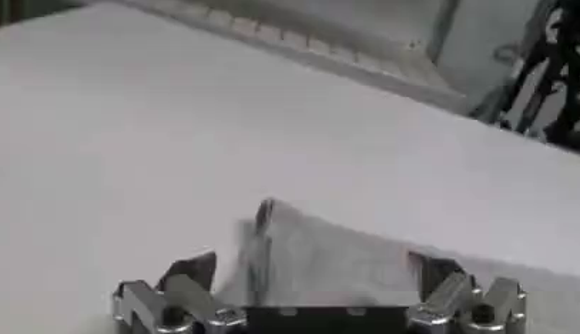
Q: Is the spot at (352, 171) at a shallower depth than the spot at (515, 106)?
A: Yes.
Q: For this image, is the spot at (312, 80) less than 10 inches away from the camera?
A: No.
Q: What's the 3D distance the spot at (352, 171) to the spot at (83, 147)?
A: 8.5 inches.
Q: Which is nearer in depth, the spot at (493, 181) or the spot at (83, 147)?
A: The spot at (83, 147).
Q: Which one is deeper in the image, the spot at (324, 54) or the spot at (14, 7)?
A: The spot at (324, 54).
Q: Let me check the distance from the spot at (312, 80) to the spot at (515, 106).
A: 32.6 inches.
